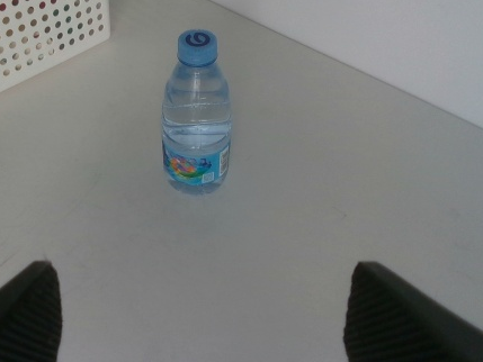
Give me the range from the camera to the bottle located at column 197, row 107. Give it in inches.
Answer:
17 in
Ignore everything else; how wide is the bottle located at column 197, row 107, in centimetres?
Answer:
6 cm
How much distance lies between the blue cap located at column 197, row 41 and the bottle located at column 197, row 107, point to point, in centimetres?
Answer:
5 cm
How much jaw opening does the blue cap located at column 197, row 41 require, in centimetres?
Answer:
3 cm
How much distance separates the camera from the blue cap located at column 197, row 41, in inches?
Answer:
16 in
